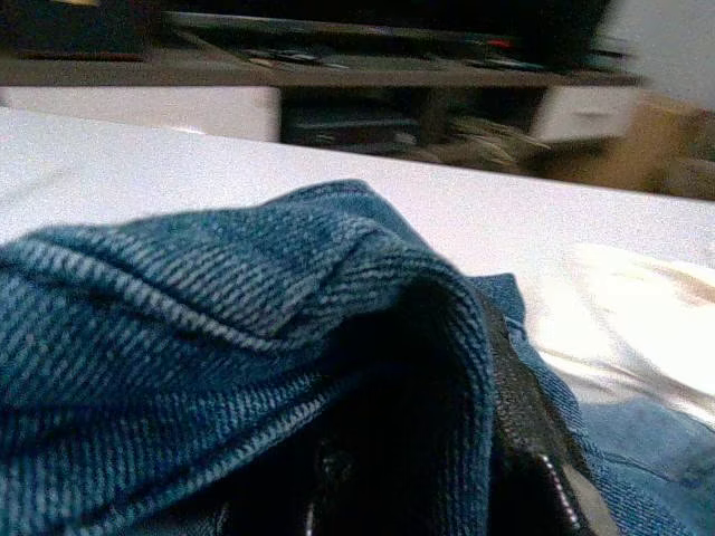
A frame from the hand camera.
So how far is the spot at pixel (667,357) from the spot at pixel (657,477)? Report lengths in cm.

7.4

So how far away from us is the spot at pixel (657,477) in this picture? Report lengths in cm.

15.6

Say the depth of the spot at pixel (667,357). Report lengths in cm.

21.0

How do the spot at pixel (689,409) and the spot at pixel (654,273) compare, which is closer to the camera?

spot at pixel (689,409)

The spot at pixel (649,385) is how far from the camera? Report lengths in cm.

21.0

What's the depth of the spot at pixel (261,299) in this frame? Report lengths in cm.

5.4

